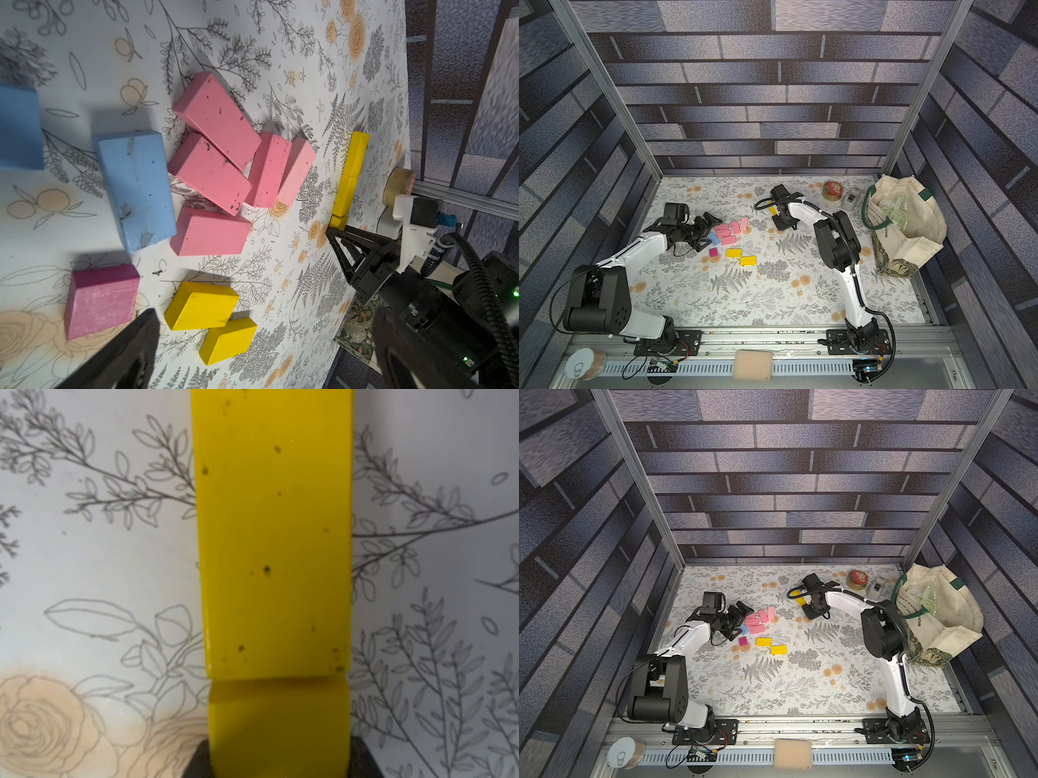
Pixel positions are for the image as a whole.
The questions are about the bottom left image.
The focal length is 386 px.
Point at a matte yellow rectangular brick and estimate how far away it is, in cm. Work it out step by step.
Position in the image: (278, 719)
Opposite edges: (211, 758), (349, 750)
Size in pixels = √((349 - 211)² + (758 - 750)²) = 138 px
True size ≈ 2.9 cm
Depth = focal length × true size / size in pixels = 386 × 2.9 / 138 = 8.1 cm
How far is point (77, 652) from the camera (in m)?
0.093
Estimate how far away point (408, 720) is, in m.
0.101
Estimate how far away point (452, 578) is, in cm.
9.5
